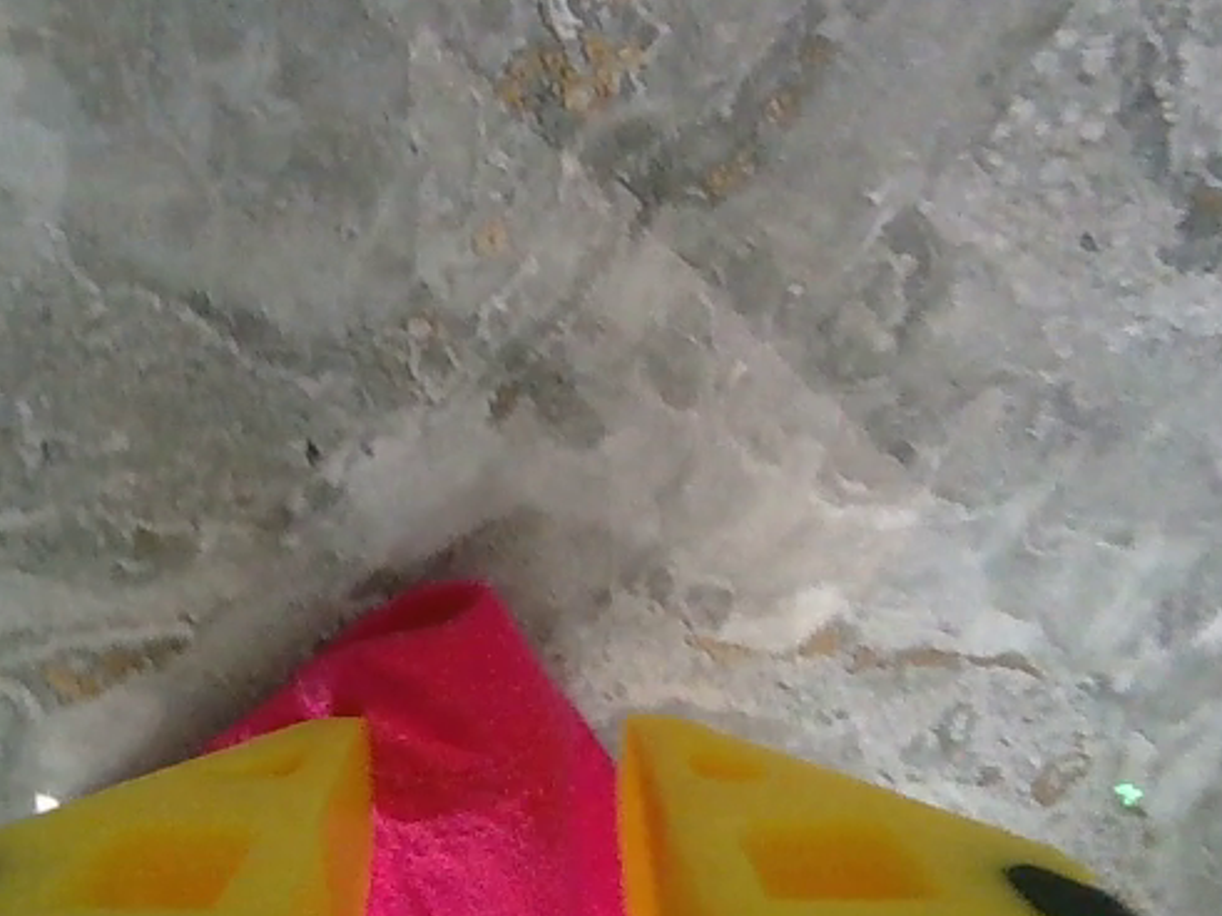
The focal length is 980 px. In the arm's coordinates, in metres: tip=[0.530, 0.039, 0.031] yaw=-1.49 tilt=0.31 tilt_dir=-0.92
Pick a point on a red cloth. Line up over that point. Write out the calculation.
Red cloth: at (499, 874)
Spot straight below the gripper: (493, 769)
Offset right in the picture ≈ -0.001 m
Offset up in the picture ≈ -0.010 m
Picture right, in the arm's axes = (cos(yaw), sin(yaw)) = (cos(-1.49), sin(-1.49)) = (0.081, -0.997)
Picture up, in the arm's axes = (-sin(yaw), cos(yaw)) = (0.997, 0.081)
Move = offset right · picture right + offset up · picture up = -0.001 · (0.081, -0.997) + (-0.010) · (0.997, 0.081) = (-0.010, 0.000) m
Goal = tip + move = (0.530, 0.039) + (-0.010, 0.000) = (0.520, 0.039) m
Length of the move = √((-0.010)² + 0.000²) = 0.010 m
Lined up to begin with (within 0.02 m)? 0.010 < 0.02, so yes
